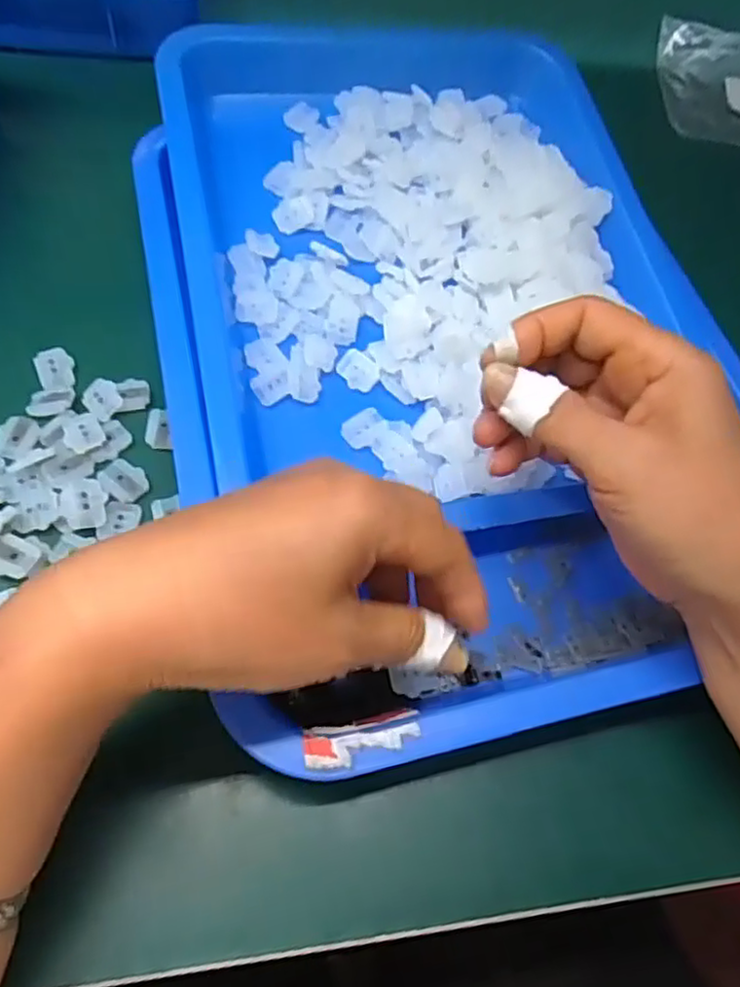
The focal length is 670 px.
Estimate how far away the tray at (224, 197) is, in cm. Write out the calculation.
Edge pixels: (198, 358), (736, 358)
Real span ≈ 30.0 cm
Apparent span = 736 − 198 = 538 px
Depth = focal length × real span ÷ apparent span = 670 × 30.0 ÷ 538 = 37.4 cm
